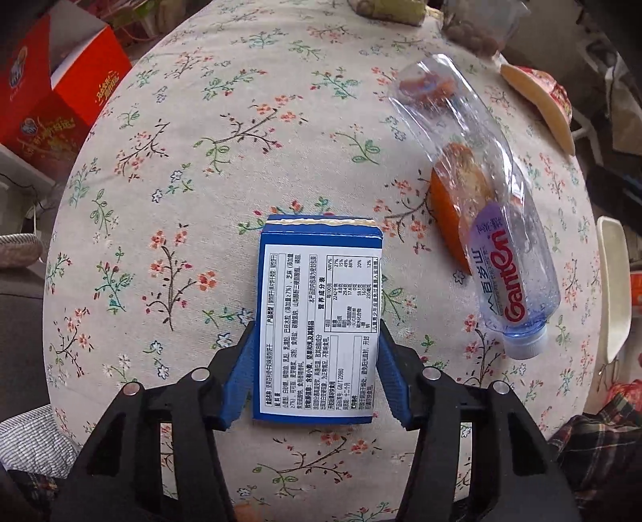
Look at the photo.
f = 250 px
Question: What's nearer the camera in this picture, the surface at (x=237, y=349) or the surface at (x=345, y=212)?
Answer: the surface at (x=237, y=349)

Question: Does the surface at (x=392, y=301) sit beyond the 12 in mark from the camera? Yes or no?
Answer: no

Question: quick check: the surface at (x=129, y=400) or the surface at (x=258, y=190) closer to cam?
Answer: the surface at (x=129, y=400)

Question: What's the as-the-crow-flies distance from the surface at (x=129, y=400) to the surface at (x=345, y=212) in inches?
Answer: 5.4 in

